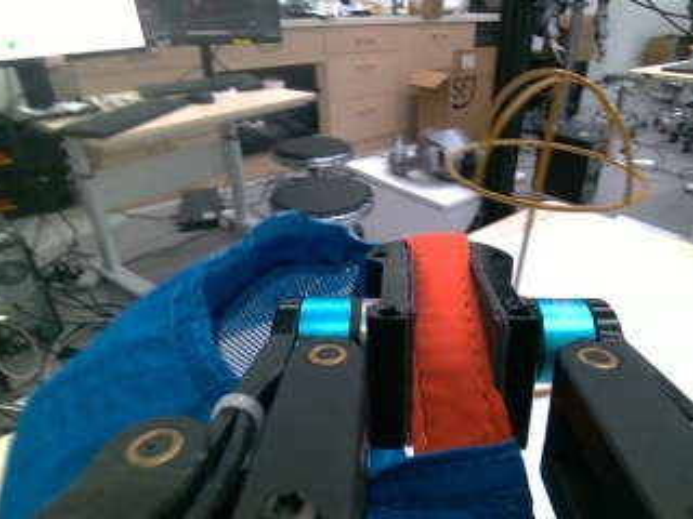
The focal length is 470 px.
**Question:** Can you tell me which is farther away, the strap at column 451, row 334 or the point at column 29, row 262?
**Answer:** Between the strap at column 451, row 334 and the point at column 29, row 262, the object deeper in the scene is the point at column 29, row 262.

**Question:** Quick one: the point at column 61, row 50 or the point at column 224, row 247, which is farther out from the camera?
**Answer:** Of the point at column 224, row 247 and the point at column 61, row 50, the more distant from the viewpoint is the point at column 224, row 247.

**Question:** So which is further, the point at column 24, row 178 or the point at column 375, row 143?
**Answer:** In terms of distance to the camera, between the point at column 24, row 178 and the point at column 375, row 143 the larger belongs to the point at column 375, row 143.

